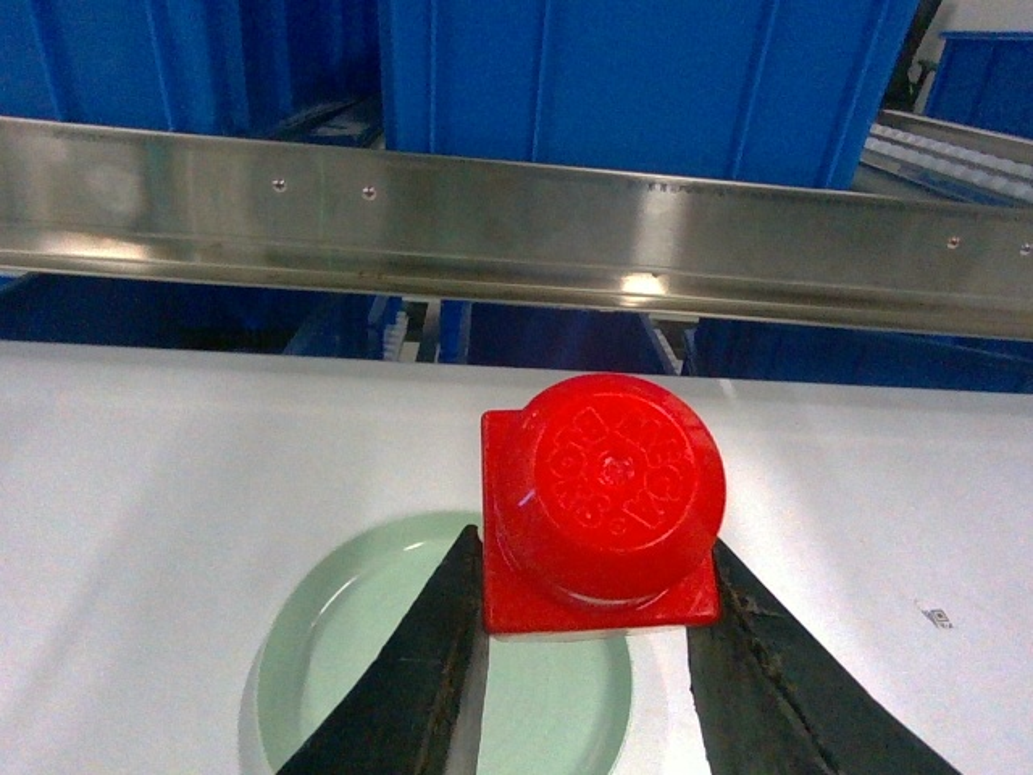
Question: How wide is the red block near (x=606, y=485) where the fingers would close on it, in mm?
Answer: 32 millimetres.

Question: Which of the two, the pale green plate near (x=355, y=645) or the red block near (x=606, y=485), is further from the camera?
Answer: The pale green plate.

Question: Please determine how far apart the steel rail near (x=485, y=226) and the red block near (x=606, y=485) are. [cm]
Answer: 37.2 centimetres.

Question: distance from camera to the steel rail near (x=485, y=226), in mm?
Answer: 424 millimetres.

